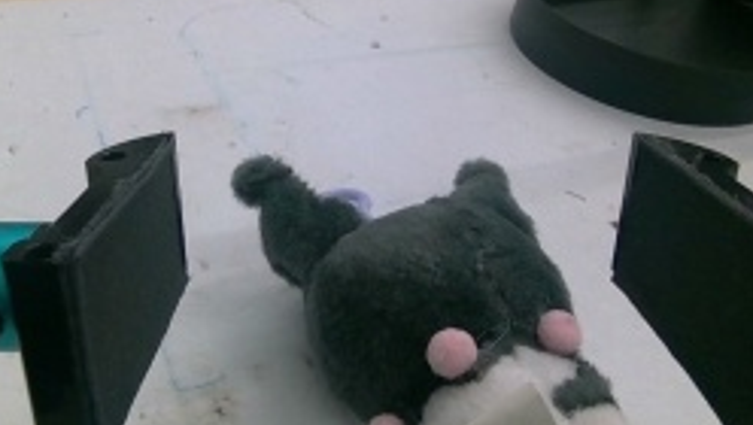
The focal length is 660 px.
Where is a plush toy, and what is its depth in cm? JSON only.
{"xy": [444, 329], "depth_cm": 14.2}
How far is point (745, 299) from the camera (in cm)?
8.0
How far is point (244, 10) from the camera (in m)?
0.362
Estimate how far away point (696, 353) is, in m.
0.090
